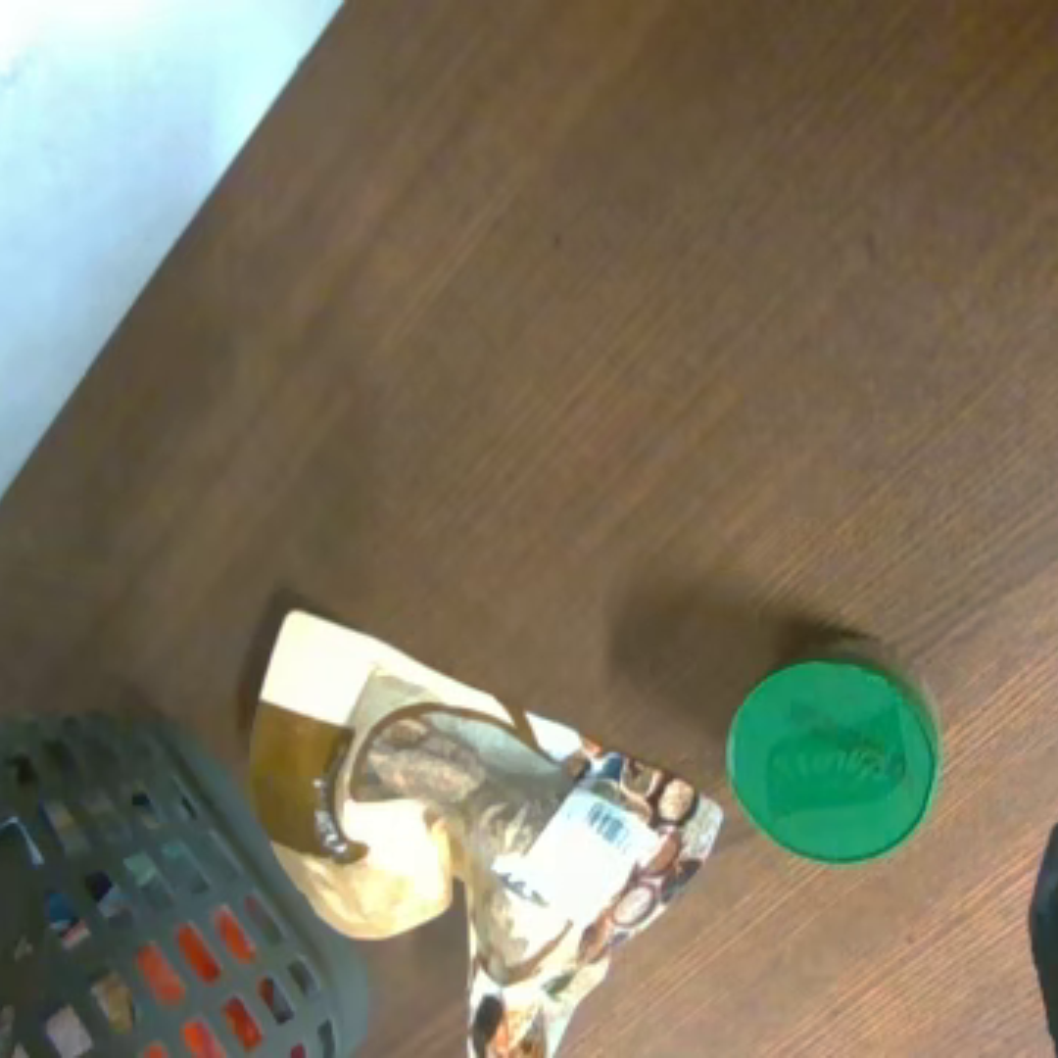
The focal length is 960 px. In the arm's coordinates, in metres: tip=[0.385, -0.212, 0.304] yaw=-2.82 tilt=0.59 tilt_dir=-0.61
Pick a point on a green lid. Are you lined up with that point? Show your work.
Green lid: at (833, 747)
Where the gripper would land: (814, 657)
Error right in the picture ≈ 0.006 m
Error up in the picture ≈ -0.028 m
Picture right, in the arm's axes = (cos(yaw), sin(yaw)) = (cos(-2.82), sin(-2.82)) = (-0.949, -0.316)
Picture up, in the arm's axes = (-sin(yaw), cos(yaw)) = (0.316, -0.949)
Move = error right * picture right + error up * picture up = 0.006 * (-0.949, -0.316) + (-0.028) * (0.316, -0.949) = (-0.015, 0.025) m
Goal = tip + move = (0.385, -0.212) + (-0.015, 0.025) = (0.370, -0.187) m
Length of the move = sqrt((-0.015)^2 + 0.025^2) = 0.029 m
Lined up (within 0.02 m)? 0.029 >= 0.02, so no
